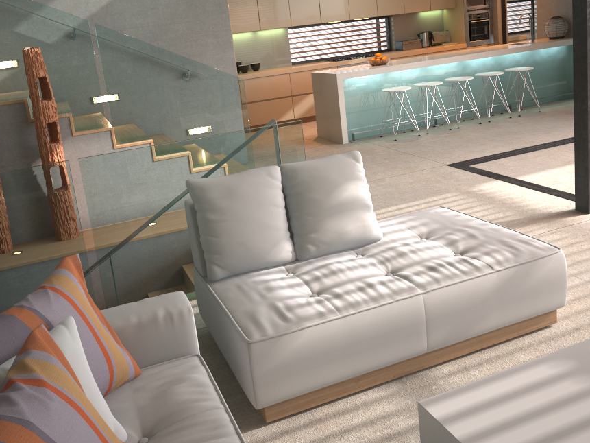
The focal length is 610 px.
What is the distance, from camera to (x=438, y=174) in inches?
230

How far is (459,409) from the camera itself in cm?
211

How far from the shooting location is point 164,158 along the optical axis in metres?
3.45

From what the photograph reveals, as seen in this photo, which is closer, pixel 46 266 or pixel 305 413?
pixel 305 413

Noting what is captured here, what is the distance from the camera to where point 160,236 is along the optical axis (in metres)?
3.56

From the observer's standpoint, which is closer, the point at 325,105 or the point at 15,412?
the point at 15,412

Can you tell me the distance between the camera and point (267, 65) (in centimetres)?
979

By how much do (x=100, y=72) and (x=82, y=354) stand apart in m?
5.19

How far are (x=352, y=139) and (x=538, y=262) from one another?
16.9ft

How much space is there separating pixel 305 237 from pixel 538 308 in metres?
1.14

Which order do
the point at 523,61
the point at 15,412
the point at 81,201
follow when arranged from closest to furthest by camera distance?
the point at 15,412, the point at 81,201, the point at 523,61

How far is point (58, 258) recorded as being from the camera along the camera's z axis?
3.38 m

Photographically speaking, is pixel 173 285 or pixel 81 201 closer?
pixel 173 285

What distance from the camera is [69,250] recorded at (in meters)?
3.39

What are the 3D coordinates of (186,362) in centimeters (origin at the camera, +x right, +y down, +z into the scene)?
(-40, 51, 228)

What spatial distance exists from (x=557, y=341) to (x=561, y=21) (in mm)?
7449

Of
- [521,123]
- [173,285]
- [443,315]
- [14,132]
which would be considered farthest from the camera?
[521,123]

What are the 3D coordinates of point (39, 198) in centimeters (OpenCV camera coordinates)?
(-138, -12, 325)

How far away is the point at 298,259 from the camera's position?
3121mm

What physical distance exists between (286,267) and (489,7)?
29.6 feet

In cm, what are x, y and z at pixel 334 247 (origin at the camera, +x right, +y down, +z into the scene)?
(20, 13, 313)

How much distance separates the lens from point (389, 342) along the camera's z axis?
103 inches

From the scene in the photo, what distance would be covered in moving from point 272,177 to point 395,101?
191 inches
